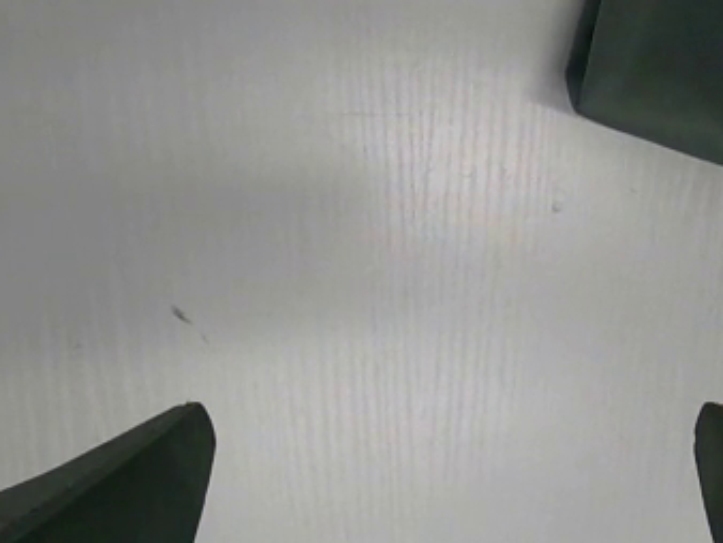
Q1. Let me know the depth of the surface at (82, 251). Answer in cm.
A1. 26.6

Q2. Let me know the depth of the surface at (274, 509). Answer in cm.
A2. 29.8

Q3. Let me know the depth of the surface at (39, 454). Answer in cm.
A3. 27.8

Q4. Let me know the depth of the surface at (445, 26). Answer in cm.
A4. 26.9

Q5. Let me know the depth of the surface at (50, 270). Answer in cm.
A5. 26.5

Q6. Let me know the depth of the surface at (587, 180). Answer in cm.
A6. 29.0

